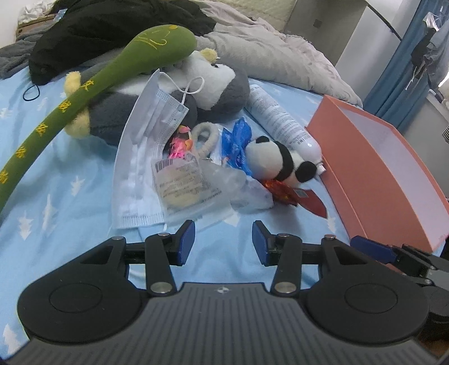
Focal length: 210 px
the panda plush seen at (x=276, y=160) grip opening	53 millimetres
deeper object, the red wrapper seen at (x=291, y=193) vs the panda plush seen at (x=276, y=160)	the panda plush
the pink box seen at (x=373, y=179) depth	255 millimetres
the face mask seen at (x=146, y=157) observed depth	243 millimetres
